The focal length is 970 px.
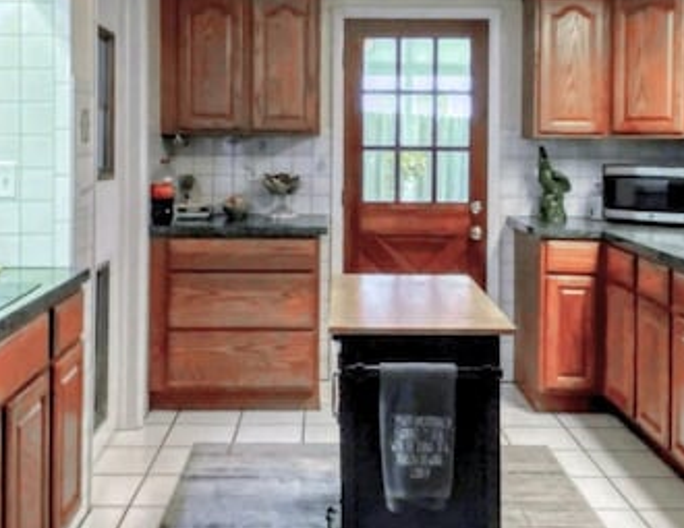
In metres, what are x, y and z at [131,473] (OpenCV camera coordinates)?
(-0.87, 0.86, 3.98)

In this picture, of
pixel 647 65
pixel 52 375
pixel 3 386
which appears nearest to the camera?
pixel 3 386

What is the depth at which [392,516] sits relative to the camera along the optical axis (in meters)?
2.55

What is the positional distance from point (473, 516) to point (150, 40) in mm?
3181

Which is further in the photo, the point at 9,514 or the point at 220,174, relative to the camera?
the point at 220,174

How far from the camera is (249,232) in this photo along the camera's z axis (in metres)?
4.84

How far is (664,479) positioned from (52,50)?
2870mm

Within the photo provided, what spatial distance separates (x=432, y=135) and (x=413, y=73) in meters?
0.37

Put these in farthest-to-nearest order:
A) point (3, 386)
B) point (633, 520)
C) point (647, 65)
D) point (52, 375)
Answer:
point (647, 65)
point (633, 520)
point (52, 375)
point (3, 386)

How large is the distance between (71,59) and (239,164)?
235 centimetres

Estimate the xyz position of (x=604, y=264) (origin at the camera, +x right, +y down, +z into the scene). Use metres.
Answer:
(1.26, 0.00, 4.84)

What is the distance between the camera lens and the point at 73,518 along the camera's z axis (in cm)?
324

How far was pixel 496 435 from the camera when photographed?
2521 millimetres

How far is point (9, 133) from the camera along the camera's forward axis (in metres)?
3.09

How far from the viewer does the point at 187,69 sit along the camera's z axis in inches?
198

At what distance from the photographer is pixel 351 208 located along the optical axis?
219 inches

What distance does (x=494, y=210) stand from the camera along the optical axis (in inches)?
221

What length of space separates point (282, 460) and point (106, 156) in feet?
5.12

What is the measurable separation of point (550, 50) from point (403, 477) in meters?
3.33

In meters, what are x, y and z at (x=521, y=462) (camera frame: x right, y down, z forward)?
(0.75, 0.84, 4.21)

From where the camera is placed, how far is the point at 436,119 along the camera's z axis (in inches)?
219

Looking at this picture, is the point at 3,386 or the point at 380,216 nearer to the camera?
the point at 3,386
